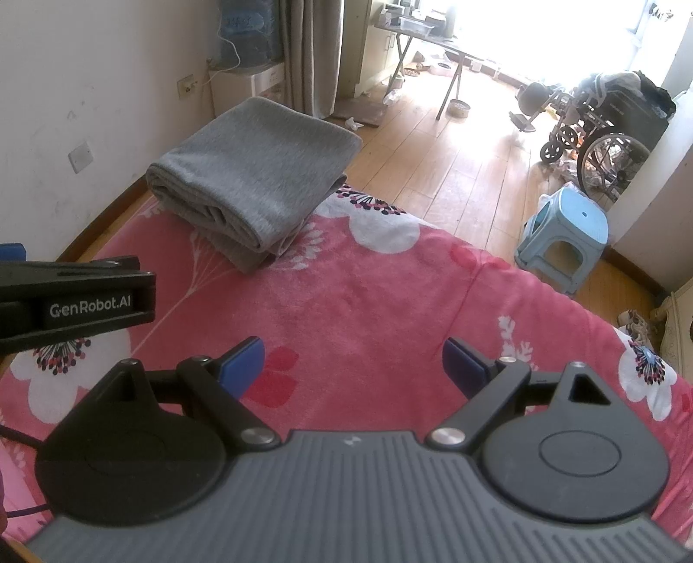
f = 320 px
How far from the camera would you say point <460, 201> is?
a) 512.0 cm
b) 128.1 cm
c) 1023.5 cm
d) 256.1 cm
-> b
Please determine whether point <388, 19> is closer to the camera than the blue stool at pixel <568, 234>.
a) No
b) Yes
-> a
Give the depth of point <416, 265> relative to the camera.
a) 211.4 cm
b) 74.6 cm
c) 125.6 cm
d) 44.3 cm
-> d
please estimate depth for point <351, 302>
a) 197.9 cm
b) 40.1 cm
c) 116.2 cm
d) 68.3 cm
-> b
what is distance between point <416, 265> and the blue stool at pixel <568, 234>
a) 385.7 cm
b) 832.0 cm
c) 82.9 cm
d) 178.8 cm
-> c
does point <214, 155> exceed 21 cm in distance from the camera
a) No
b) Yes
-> b
